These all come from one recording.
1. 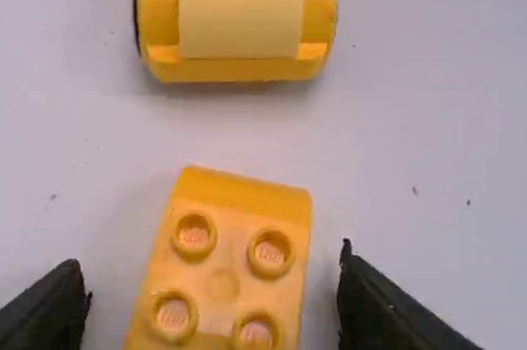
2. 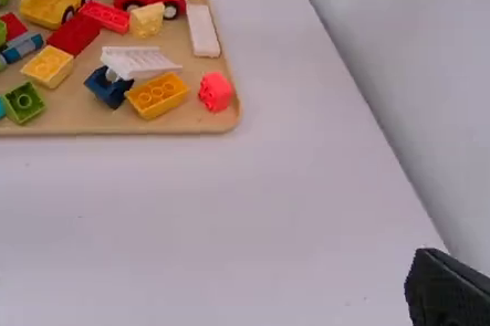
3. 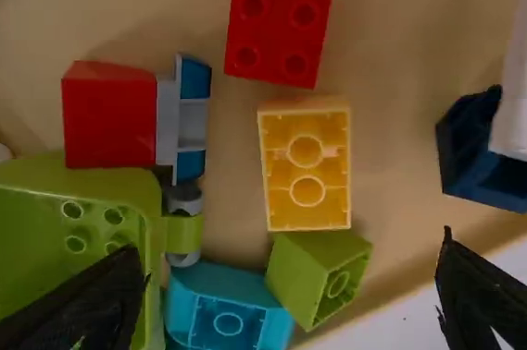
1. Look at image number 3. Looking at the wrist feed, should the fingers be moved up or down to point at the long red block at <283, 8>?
up
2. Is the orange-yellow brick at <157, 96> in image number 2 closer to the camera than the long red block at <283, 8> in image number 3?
no
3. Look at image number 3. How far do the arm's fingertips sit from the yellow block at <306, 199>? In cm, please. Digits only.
4.2
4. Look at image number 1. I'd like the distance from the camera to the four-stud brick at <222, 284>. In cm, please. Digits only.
8.2
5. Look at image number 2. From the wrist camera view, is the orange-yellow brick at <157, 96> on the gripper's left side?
yes
